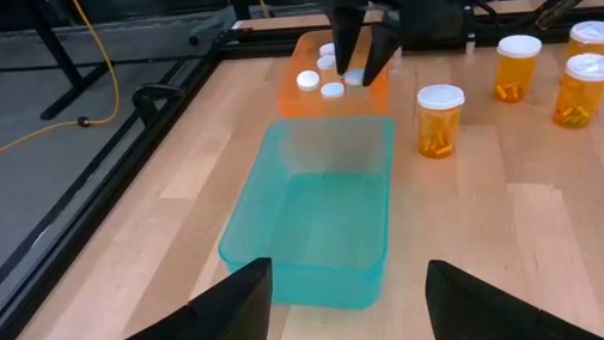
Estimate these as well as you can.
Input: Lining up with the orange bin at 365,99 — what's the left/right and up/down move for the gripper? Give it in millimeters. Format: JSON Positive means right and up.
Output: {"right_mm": 41, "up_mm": 26}
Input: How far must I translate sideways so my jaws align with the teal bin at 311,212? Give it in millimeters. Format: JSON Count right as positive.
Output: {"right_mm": -17}
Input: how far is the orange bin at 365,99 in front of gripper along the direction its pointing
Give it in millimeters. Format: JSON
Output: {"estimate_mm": 342}
